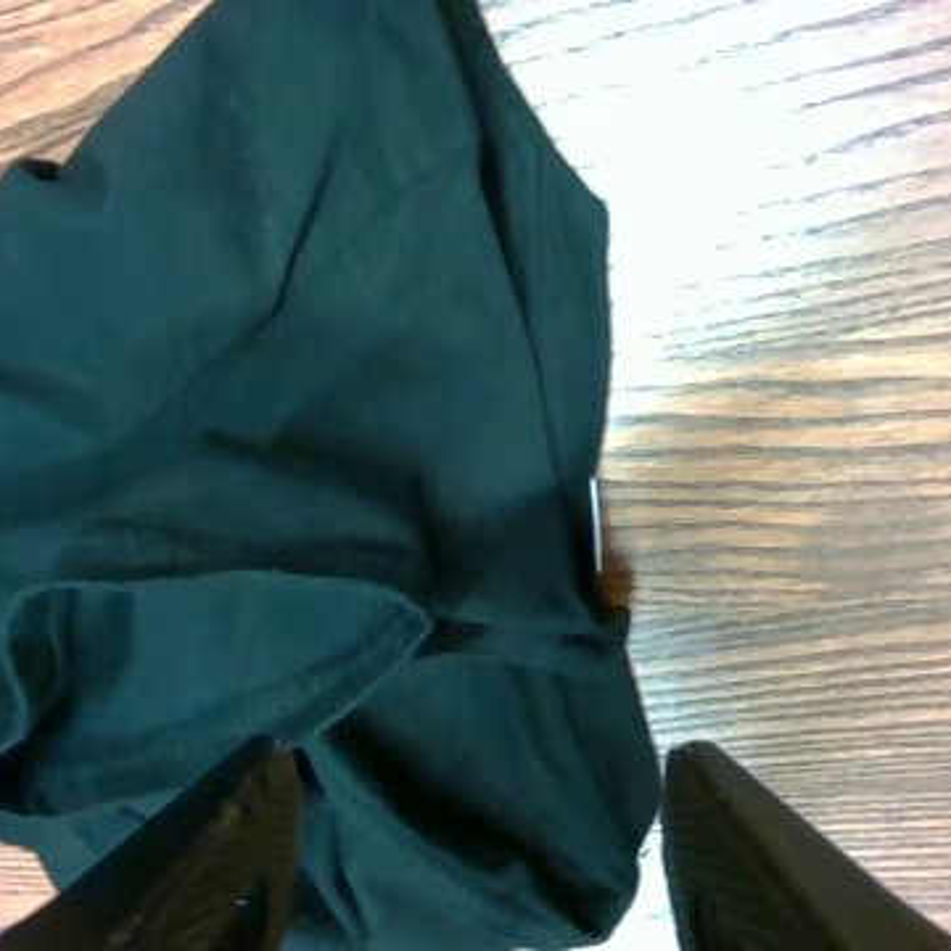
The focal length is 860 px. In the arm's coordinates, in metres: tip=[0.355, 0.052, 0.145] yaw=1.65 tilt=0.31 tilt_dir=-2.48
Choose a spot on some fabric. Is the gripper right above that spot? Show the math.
Fabric: at (122, 431)
Where the gripper would land: (569, 509)
Offset right in the picture ~ -0.128 m
Offset up in the picture ~ 0.019 m
Picture right, in the arm's axes = (cos(yaw), sin(yaw)) = (cos(1.65), sin(1.65)) = (-0.079, 0.997)
Picture up, in the arm's axes = (-sin(yaw), cos(yaw)) = (-0.997, -0.079)
Move = offset right * picture right + offset up * picture up = -0.128 * (-0.079, 0.997) + 0.019 * (-0.997, -0.079) = (-0.009, -0.129) m
New position = tip + move = (0.355, 0.052) + (-0.009, -0.129) = (0.346, -0.077) m
Length of the move = sqrt((-0.009)**2 + (-0.129)**2) = 0.129 m
Lined up (within 0.02 m)? 0.129 >= 0.02, so no
